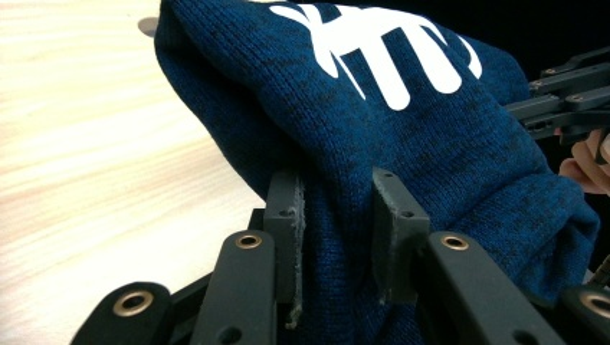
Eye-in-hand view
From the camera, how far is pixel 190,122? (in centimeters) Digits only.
30.1

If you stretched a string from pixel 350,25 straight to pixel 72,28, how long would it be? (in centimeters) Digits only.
33.6

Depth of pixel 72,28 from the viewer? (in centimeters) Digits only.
32.4

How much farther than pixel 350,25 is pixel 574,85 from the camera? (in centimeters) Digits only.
6.3

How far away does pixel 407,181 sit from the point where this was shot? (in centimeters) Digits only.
12.1

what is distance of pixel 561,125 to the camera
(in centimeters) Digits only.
17.7

